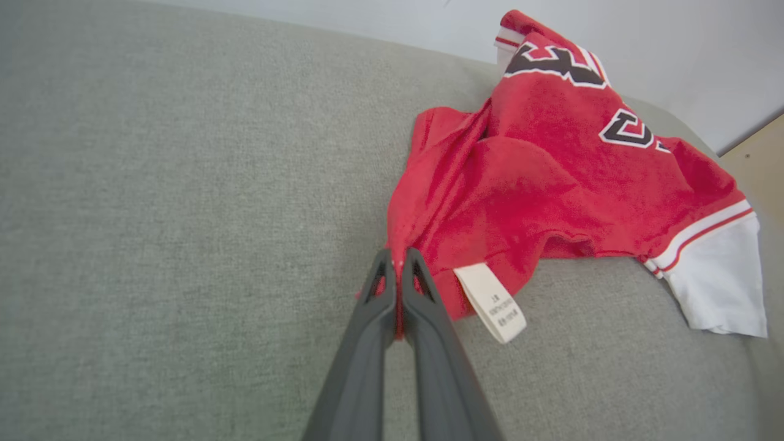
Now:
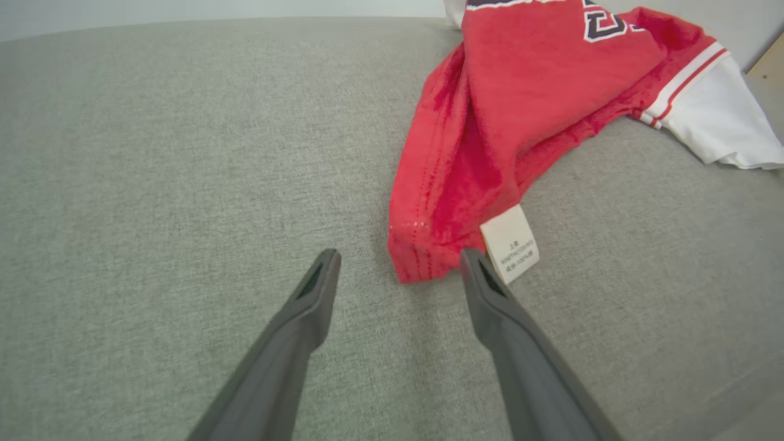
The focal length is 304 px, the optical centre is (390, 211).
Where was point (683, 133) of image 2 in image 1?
[680, 292]
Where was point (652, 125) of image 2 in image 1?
[654, 273]
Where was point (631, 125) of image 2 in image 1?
[636, 273]
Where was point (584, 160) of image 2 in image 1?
[583, 324]
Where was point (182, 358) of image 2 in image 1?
out of view
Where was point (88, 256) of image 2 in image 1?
out of view
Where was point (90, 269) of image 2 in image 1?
out of view
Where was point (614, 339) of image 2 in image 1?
out of view
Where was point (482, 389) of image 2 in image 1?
out of view
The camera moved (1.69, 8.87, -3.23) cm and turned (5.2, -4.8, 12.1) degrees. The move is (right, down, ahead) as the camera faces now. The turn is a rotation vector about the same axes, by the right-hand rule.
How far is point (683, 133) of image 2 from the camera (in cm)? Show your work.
In image 1: (680, 292)
Lens distortion: too large to triangulate
Depth ≈ 22.0 cm
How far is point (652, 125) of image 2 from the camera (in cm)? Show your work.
In image 1: (654, 273)
Lens distortion: too large to triangulate
Depth ≈ 22.9 cm
